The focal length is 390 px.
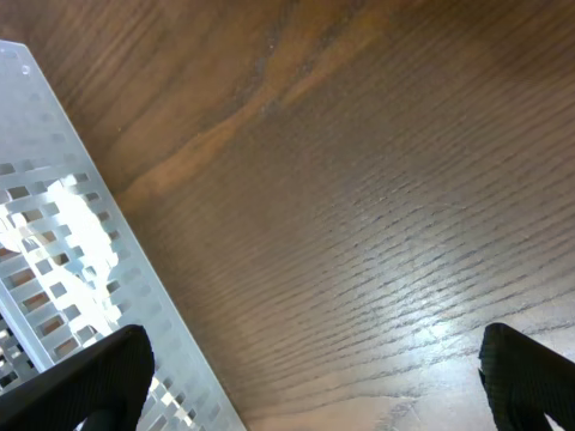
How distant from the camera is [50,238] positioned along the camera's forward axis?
219 mm

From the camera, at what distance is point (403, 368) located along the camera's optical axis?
0.718 ft

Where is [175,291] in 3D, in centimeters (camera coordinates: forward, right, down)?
(26.6, -7.5, 5.1)

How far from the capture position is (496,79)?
159mm

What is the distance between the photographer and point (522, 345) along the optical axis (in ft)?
0.250

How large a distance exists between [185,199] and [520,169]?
0.593 ft

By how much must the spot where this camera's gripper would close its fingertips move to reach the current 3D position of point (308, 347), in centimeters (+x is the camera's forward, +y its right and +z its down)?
(14.4, 0.8, 4.7)

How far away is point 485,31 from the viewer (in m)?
0.155

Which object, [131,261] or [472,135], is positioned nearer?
[472,135]

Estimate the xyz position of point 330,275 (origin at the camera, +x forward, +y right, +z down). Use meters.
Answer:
(0.218, 0.024, 0.034)

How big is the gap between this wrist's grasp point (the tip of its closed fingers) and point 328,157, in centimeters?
12.2

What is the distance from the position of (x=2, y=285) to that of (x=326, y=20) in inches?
7.63

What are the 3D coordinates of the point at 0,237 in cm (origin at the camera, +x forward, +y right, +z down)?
(19.6, -14.0, 1.1)

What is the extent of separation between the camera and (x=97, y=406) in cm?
7.7

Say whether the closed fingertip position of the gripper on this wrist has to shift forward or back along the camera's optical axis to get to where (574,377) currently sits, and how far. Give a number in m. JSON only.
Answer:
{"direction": "back", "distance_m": 0.032}

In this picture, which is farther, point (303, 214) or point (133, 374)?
point (303, 214)

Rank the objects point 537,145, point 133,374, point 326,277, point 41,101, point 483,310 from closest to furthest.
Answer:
point 133,374, point 537,145, point 483,310, point 326,277, point 41,101

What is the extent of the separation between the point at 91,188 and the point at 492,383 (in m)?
0.243

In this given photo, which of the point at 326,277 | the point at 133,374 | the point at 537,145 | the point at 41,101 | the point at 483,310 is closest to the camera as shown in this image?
the point at 133,374

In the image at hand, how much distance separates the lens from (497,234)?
0.177 metres

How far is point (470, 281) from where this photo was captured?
0.621 feet

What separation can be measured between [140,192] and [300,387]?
16.1 centimetres

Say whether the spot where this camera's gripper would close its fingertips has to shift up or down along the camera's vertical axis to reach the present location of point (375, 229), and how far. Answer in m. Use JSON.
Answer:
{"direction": "up", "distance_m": 0.027}

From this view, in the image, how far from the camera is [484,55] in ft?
0.518

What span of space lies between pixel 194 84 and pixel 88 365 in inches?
6.75

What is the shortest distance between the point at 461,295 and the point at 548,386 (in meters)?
0.133
